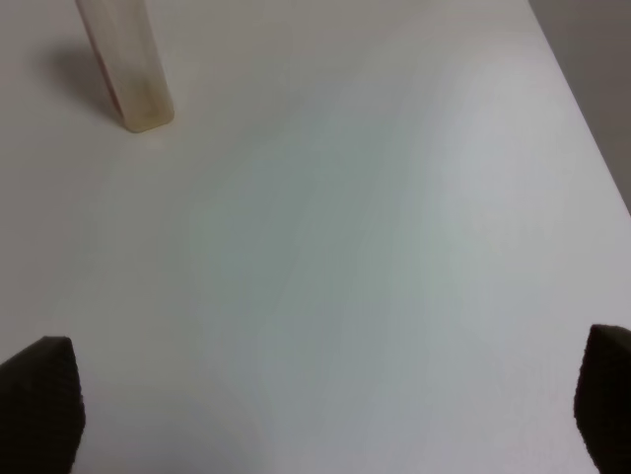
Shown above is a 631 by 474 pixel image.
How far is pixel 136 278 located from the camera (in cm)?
41.9

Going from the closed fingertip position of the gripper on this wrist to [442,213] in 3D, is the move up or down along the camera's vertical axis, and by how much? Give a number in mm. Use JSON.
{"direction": "up", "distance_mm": 52}

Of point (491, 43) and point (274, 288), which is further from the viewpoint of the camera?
point (491, 43)

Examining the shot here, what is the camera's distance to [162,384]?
37.4cm

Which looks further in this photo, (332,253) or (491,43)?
(491,43)

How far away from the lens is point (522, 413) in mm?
370

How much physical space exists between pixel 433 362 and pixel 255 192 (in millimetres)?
189

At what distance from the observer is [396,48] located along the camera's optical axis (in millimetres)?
584

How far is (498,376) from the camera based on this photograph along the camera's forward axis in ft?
1.259

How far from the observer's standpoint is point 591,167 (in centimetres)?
49.5

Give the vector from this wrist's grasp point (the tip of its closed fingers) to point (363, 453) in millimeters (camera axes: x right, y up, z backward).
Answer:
(25, -95, -233)

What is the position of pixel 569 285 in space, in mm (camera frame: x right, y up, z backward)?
(182, -32, -426)

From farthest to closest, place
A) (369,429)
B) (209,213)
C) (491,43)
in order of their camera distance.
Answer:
(491,43) > (209,213) > (369,429)

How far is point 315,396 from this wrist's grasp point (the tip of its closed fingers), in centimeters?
26.2

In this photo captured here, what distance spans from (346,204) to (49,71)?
0.307 meters

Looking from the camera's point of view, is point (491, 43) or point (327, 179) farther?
point (491, 43)

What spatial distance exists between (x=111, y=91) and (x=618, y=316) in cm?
40.4

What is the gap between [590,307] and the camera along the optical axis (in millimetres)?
416

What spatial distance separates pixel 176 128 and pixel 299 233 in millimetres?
152

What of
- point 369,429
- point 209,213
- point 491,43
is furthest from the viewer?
point 491,43

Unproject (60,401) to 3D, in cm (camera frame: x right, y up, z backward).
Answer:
(-4.7, -3.0, -11.1)

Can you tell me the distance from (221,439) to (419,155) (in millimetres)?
278

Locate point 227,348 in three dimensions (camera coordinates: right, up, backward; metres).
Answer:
(-0.056, -0.070, -0.390)

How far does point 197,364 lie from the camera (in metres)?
0.382

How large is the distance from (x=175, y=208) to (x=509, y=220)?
25.7 cm

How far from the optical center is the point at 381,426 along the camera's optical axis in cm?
36.3

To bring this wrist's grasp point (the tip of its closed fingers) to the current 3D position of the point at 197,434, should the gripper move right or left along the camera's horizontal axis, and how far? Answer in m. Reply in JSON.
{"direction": "left", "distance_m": 0.074}
